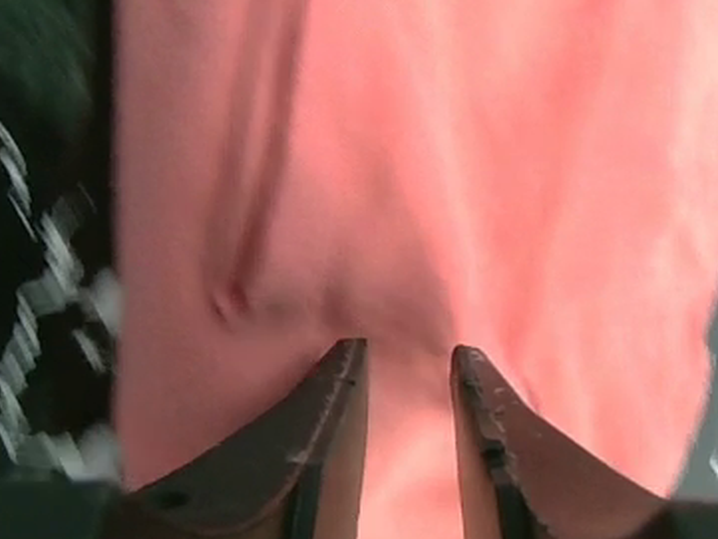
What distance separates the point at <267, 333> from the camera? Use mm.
145 mm.

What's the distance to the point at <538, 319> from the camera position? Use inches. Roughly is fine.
8 in.

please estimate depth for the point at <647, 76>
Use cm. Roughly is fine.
20 cm.

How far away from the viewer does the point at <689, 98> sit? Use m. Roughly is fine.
0.22 m.

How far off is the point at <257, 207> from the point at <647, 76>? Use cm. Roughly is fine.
12 cm.

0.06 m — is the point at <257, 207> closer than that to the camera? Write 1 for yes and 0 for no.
0

